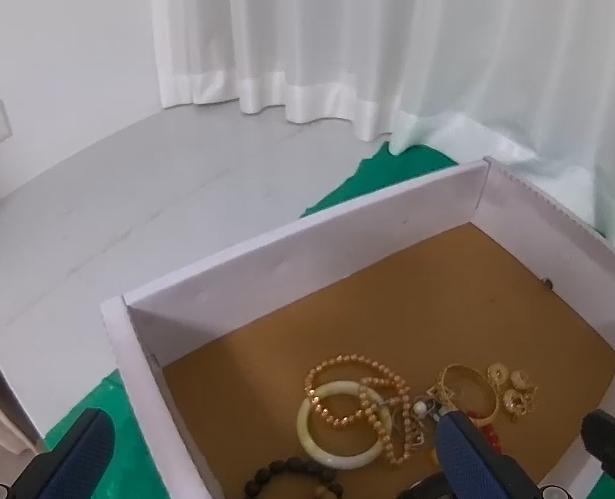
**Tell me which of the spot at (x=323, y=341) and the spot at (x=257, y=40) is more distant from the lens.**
the spot at (x=257, y=40)

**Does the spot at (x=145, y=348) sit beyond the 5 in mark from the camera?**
yes

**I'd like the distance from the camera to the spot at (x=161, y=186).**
roughly 22.9 in

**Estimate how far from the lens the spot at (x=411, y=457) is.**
roughly 10.4 in

